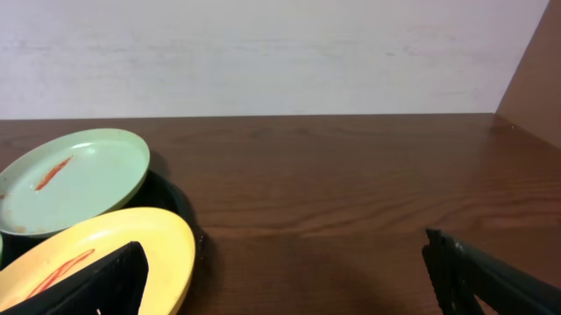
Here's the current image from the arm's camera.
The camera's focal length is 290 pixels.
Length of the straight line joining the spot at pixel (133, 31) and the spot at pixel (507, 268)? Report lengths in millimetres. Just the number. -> 603
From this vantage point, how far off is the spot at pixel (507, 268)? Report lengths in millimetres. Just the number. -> 67
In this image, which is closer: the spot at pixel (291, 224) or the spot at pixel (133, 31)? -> spot at pixel (291, 224)
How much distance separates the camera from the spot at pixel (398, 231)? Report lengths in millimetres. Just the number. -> 350
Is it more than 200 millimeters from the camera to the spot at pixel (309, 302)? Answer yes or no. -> Yes
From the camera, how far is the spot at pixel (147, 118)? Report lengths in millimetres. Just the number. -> 608
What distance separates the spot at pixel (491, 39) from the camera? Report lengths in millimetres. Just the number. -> 588
